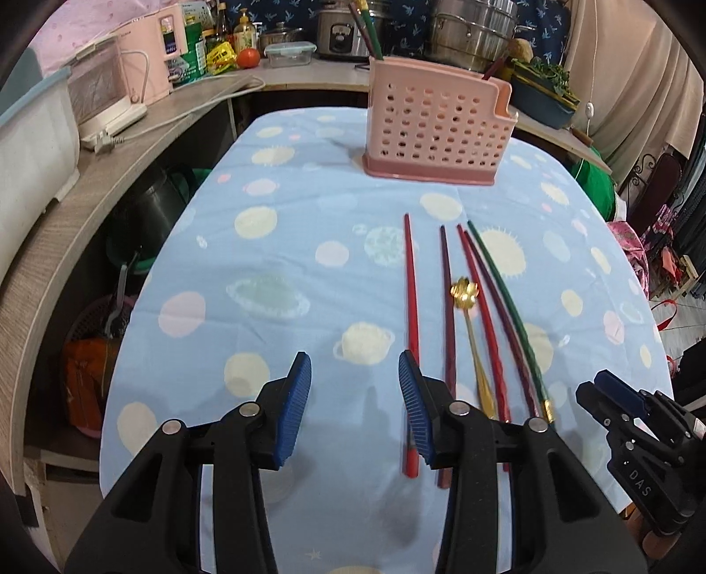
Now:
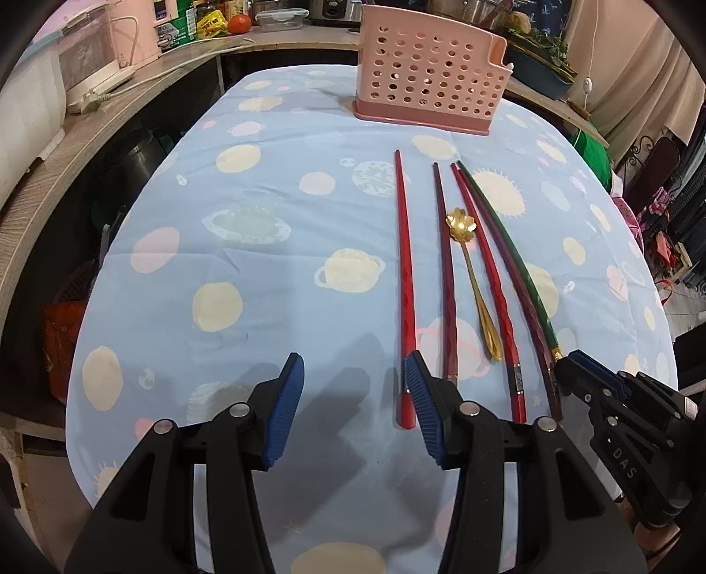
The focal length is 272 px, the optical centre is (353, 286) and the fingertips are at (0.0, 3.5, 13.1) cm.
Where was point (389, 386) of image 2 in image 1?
[396, 446]
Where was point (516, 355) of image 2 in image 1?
[508, 414]
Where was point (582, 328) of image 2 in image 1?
[574, 379]
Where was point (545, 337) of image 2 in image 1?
[536, 393]
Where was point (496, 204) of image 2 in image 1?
[499, 263]
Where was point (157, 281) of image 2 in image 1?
[187, 346]
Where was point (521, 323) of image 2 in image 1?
[515, 382]
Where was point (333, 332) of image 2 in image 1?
[349, 399]
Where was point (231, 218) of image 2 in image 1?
[254, 288]
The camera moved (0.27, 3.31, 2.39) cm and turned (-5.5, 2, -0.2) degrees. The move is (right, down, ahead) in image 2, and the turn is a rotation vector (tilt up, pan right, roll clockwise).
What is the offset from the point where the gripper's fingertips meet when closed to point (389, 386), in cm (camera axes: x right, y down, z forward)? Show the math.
In image 1: (396, 446)
Lens distortion: too large to triangulate
Depth ≈ 14.2 cm
Right of the camera ≈ 2.0 cm
Down from the camera ≈ 5.5 cm
Offset = (right, down, depth) - fingertips = (2.0, 5.5, 14.2) - (0.0, 3.5, 13.1) = (2.0, 2.0, 1.1) cm
Between the fingers? no
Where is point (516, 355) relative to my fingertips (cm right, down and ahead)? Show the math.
In image 1: (508, 414)
Lens distortion: too large to triangulate
Depth ≈ 15.0 cm
Right of the camera ≈ 10.6 cm
Down from the camera ≈ 4.5 cm
Offset = (right, down, depth) - fingertips = (10.6, 4.5, 15.0) - (0.0, 3.5, 13.1) = (10.6, 1.0, 1.9) cm
Between the fingers? no
